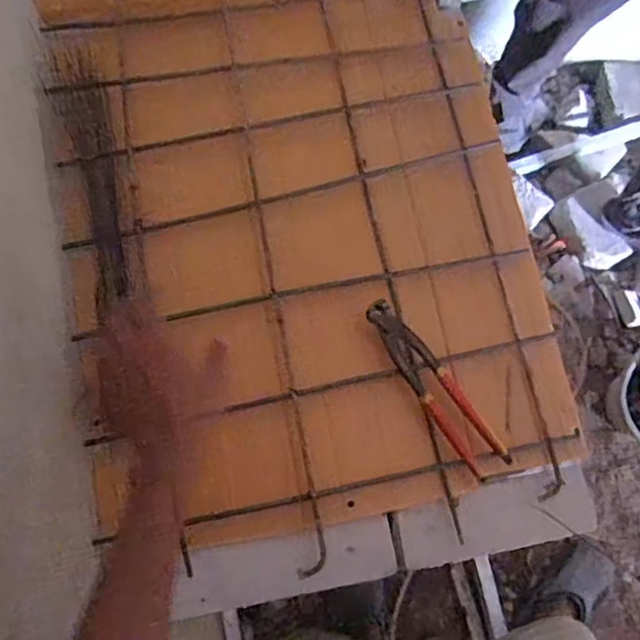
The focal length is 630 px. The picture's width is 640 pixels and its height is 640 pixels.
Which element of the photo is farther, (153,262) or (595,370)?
(595,370)

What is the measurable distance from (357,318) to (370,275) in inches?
2.10

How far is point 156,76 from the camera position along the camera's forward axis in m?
0.817

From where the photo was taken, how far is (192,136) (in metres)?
0.784

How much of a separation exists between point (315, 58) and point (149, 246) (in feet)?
1.081

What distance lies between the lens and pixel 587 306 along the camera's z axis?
5.057 feet

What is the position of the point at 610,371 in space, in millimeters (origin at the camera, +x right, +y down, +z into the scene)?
(696, 124, 1507)

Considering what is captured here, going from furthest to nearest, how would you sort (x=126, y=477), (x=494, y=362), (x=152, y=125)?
(x=152, y=125) → (x=494, y=362) → (x=126, y=477)

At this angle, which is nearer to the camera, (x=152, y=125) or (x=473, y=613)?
(x=152, y=125)

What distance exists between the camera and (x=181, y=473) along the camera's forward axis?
66.4cm

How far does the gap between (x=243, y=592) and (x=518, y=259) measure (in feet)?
1.598

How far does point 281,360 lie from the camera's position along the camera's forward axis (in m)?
0.706

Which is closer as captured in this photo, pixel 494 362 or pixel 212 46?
pixel 494 362

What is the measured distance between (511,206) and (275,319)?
31.5cm

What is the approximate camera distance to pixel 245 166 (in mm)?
766

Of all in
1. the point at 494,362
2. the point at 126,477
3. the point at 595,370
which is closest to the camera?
the point at 126,477

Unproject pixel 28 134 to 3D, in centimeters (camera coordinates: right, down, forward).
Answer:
(-33.8, -21.5, 74.1)

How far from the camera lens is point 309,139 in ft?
2.605

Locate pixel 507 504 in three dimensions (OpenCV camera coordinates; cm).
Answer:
(20.5, 20.1, 67.6)

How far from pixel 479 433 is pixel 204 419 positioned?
298 mm

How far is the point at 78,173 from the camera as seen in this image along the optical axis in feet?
2.468

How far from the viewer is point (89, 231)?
0.731 meters

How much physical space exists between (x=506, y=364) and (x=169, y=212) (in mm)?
430
